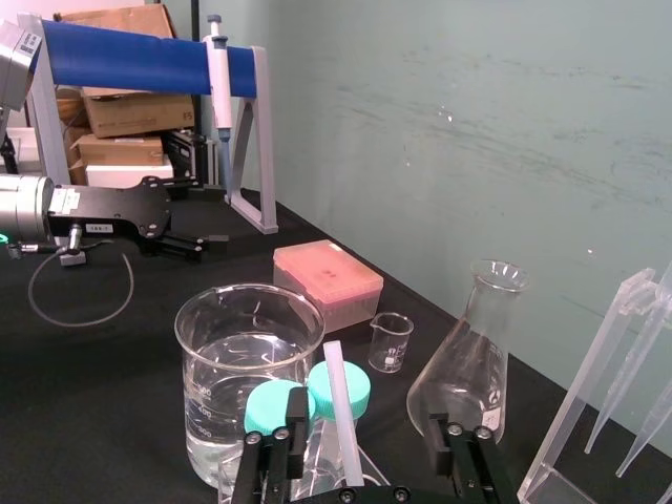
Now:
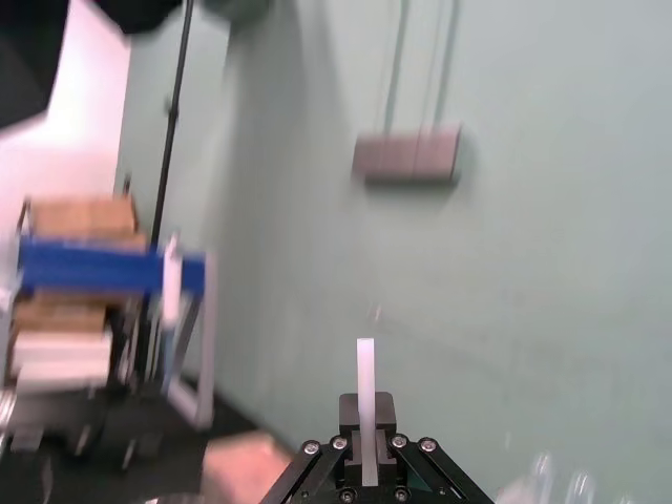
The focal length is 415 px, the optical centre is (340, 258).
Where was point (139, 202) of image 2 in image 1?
[173, 15]
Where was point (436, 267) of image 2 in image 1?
[527, 52]
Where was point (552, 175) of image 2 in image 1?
out of view
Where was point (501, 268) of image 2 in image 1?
[618, 43]
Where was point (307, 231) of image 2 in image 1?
[365, 23]
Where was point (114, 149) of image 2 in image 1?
out of view
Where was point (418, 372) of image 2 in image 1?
[492, 180]
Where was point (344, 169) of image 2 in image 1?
out of view
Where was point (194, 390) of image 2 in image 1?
[257, 201]
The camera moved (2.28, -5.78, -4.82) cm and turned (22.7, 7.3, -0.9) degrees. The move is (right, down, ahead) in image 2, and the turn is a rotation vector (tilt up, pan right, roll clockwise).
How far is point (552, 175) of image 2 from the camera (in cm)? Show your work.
In image 1: out of view, so can't triangulate
Depth by eye ≈ 66.1 cm
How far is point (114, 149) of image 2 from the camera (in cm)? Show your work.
In image 1: out of view, so can't triangulate
Depth by eye ≈ 242.6 cm
